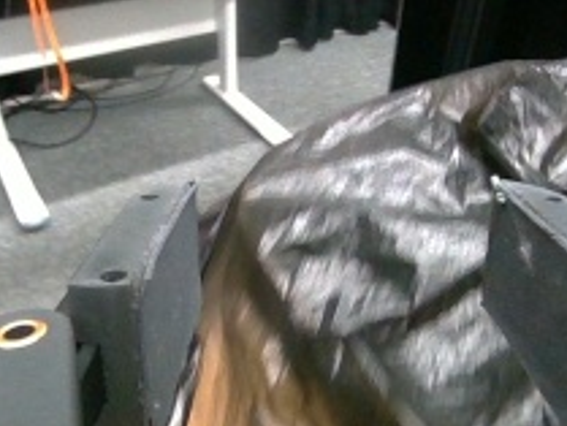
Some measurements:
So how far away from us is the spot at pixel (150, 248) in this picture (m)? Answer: approx. 0.080m
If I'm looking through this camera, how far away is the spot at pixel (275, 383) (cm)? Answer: approx. 13.6cm
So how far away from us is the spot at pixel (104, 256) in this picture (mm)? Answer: approx. 78mm
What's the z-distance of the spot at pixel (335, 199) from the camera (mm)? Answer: approx. 151mm
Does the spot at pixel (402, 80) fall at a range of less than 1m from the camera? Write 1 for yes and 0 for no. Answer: 0
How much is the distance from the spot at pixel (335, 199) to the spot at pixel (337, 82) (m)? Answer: approx. 2.068m
